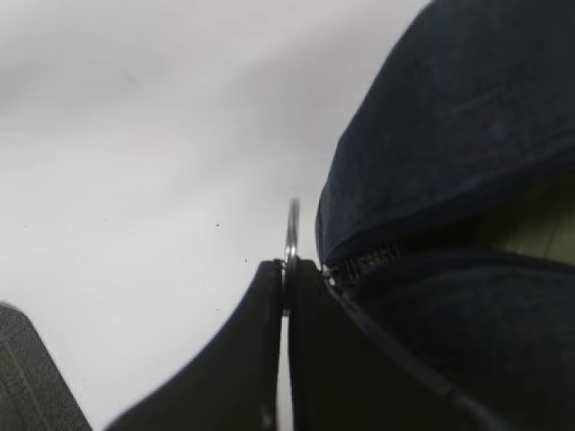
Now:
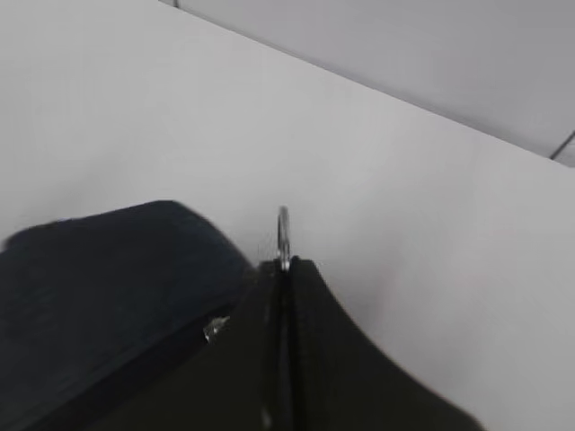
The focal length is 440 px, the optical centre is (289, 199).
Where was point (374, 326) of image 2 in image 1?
out of view
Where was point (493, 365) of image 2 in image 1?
out of view
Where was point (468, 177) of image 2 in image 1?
out of view
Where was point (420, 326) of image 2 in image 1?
out of view
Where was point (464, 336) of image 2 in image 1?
out of view
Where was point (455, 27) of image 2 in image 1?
out of view
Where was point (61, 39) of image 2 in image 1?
out of view
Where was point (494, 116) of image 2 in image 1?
out of view
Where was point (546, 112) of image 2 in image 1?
out of view
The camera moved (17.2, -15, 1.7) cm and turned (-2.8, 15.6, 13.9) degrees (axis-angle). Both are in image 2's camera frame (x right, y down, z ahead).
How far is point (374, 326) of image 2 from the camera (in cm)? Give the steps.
In image 1: out of view, so can't triangulate
Depth ≈ 30.5 cm
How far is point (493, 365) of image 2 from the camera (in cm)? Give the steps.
In image 1: out of view, so can't triangulate
Depth ≈ 29.3 cm
